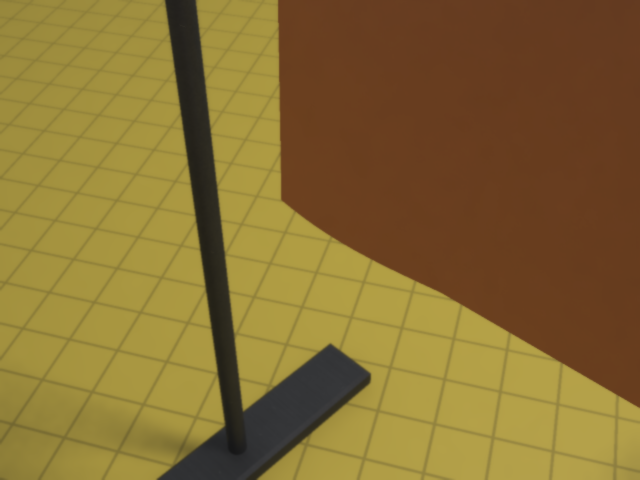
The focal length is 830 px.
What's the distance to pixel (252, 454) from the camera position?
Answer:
15.8 inches.
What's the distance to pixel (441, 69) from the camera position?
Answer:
6.8 inches.
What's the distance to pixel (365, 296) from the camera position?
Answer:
19.5 inches.
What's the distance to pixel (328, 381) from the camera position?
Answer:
17.1 inches.
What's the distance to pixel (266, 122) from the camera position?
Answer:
24.8 inches.
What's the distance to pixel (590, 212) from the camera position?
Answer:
6.5 inches.
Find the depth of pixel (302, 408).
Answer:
16.6 inches.
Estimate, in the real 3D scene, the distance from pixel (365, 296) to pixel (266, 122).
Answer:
7.6 inches.
